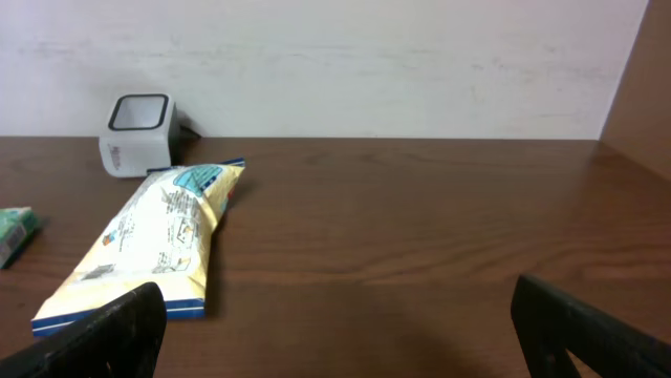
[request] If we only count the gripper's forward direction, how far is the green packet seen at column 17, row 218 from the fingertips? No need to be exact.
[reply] 226 millimetres
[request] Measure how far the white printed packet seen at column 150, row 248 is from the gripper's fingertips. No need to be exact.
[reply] 263 millimetres
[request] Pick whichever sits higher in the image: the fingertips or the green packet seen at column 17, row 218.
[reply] the green packet seen at column 17, row 218
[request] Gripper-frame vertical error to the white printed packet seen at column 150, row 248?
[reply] down by 103 millimetres
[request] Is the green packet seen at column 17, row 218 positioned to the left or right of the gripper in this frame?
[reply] left
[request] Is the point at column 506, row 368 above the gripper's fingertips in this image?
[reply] no
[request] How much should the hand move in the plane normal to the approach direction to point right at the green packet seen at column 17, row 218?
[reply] left by 324 millimetres; down by 101 millimetres
